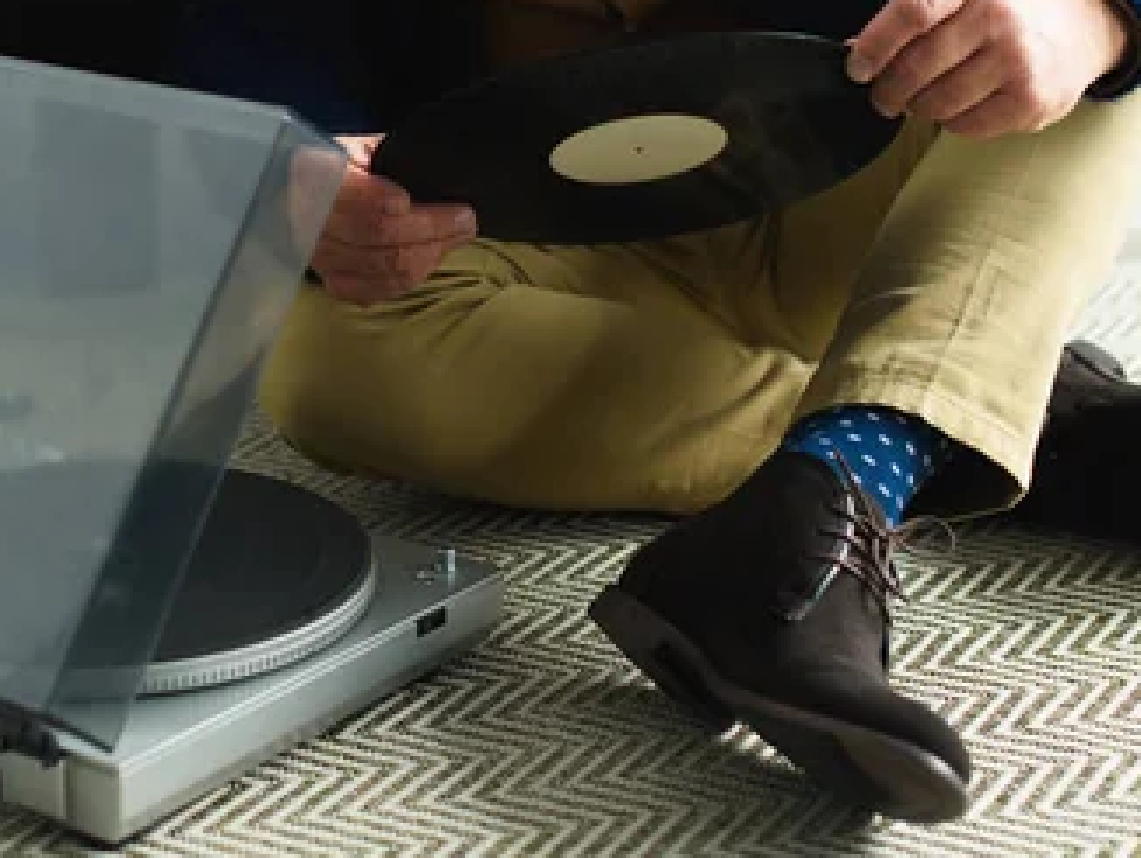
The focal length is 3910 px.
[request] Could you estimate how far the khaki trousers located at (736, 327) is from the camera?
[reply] 2.56 m.
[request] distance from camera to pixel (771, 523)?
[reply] 2.16 m.
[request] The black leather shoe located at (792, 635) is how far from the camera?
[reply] 2.12 m.
